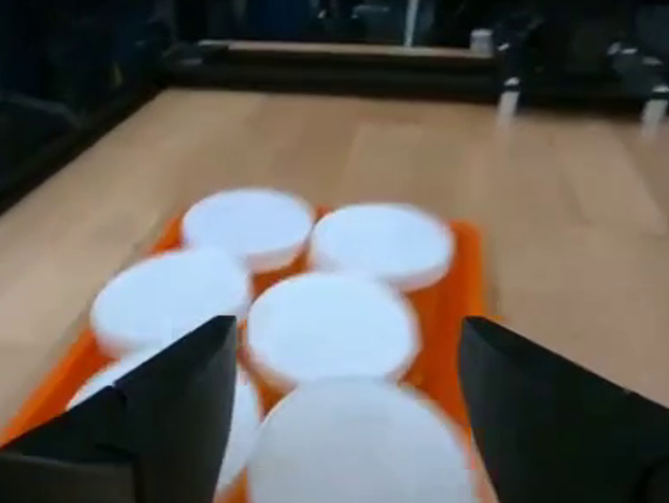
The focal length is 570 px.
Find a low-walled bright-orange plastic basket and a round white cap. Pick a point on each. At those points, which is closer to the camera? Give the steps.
Low-walled bright-orange plastic basket: at (77, 361), depth ≈ 16.3 cm
Round white cap: at (358, 467), depth ≈ 12.0 cm
Comparison: 12.0 < 16.3
Closer to the camera: round white cap
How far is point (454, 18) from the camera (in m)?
0.783
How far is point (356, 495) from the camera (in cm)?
11.5
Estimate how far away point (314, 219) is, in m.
0.198
